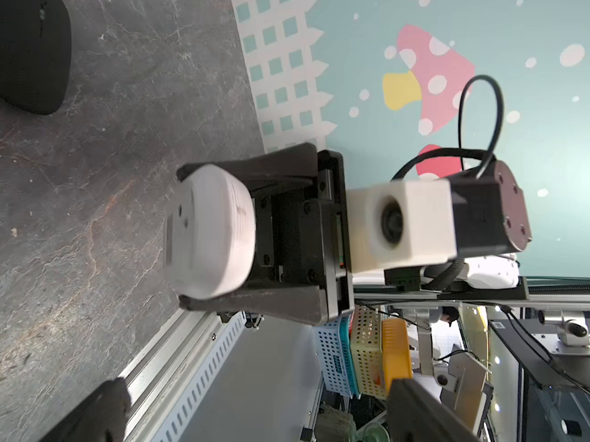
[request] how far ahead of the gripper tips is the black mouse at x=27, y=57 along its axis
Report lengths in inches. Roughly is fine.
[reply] 8 in
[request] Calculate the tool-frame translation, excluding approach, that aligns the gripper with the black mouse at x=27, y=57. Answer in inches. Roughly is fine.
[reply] left 7 in, up 4 in
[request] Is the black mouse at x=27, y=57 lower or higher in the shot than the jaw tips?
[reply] higher
